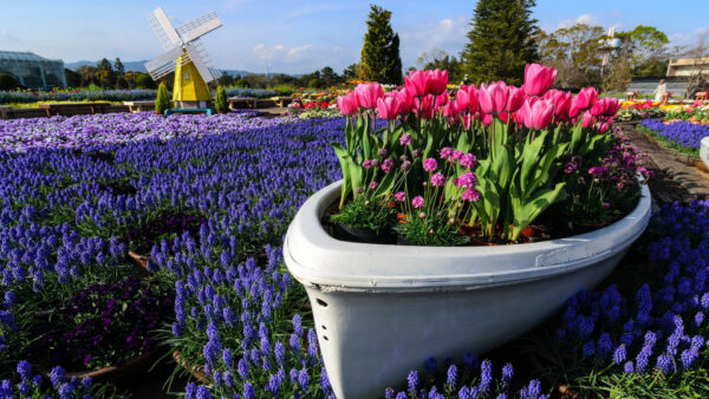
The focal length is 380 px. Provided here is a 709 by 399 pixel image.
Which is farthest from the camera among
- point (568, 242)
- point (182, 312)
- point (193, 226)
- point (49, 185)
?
point (49, 185)

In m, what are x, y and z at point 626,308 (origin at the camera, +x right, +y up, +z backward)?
(1.70, -0.68, -2.39)

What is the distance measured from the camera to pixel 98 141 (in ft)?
31.4

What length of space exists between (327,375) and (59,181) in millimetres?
5886

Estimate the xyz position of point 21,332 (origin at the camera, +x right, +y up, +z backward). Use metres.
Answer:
(-2.29, -0.92, -2.65)

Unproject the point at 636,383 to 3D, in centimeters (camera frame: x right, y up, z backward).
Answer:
(144, -94, -197)

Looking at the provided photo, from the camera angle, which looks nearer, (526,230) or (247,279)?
(526,230)

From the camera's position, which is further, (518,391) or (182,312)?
(182,312)

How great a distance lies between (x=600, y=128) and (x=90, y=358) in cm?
415

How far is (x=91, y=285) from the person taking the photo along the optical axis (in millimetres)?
3160

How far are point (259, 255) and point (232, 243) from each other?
0.39 meters

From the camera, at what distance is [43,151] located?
24.8 feet

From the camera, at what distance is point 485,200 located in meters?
2.11

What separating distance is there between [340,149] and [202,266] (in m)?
1.67

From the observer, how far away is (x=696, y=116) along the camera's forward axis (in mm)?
13953

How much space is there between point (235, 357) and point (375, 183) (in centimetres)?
147

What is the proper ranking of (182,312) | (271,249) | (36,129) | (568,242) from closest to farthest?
(568,242) < (182,312) < (271,249) < (36,129)

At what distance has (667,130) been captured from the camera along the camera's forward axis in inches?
417

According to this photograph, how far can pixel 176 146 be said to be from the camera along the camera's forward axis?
8.12m

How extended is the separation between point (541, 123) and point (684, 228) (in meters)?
2.81

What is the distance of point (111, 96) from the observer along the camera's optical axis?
2930 centimetres

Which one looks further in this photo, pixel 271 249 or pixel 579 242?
pixel 271 249

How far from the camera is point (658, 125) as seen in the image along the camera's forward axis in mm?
12141
